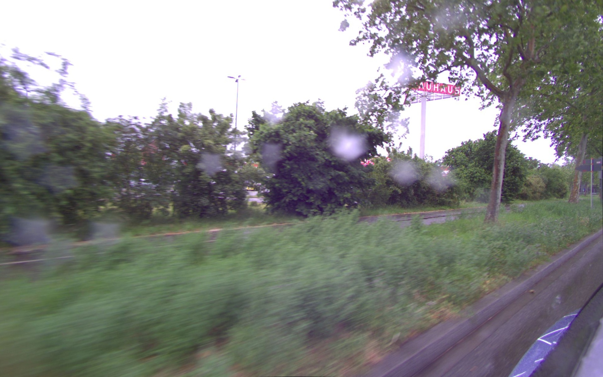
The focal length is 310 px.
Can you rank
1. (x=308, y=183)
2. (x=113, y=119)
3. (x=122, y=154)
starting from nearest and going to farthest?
(x=122, y=154)
(x=113, y=119)
(x=308, y=183)

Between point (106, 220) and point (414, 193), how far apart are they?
18.8 m

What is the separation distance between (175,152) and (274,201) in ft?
17.5

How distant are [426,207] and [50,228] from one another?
18289mm

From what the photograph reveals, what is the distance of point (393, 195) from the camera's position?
64.5ft

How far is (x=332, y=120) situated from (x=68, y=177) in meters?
9.31

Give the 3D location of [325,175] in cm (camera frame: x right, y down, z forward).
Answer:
(121, -38, 1343)

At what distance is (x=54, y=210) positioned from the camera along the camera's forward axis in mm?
6650

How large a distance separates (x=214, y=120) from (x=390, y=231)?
259 inches

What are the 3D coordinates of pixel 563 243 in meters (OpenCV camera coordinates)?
(6.11, 1.29, 7.14)

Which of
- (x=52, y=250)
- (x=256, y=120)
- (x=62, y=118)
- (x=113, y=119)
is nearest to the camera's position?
(x=52, y=250)

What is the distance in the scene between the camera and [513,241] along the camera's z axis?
579 cm

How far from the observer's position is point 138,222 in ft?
31.9

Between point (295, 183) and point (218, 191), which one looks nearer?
point (218, 191)

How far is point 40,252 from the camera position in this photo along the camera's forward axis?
6.28 meters

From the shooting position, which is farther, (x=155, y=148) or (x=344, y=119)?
(x=344, y=119)

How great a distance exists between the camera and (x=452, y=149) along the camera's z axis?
3162 centimetres

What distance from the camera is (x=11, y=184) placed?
6.20m

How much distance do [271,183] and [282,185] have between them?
40.5 inches

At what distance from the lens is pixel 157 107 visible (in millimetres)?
10127

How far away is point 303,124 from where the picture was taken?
1174 cm

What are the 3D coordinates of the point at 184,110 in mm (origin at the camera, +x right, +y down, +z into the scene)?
(-3781, -2388, 10405)
